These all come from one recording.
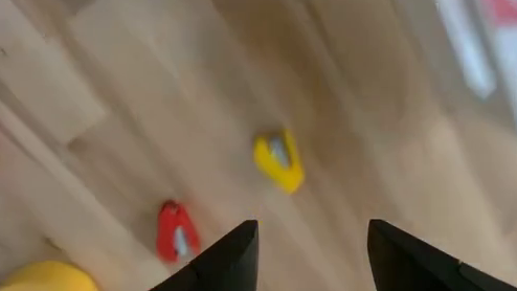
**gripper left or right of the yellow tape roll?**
right

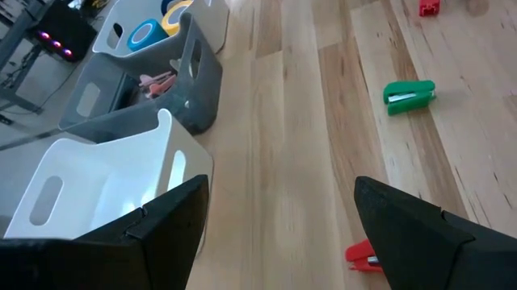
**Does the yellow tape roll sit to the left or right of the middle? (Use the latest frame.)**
left

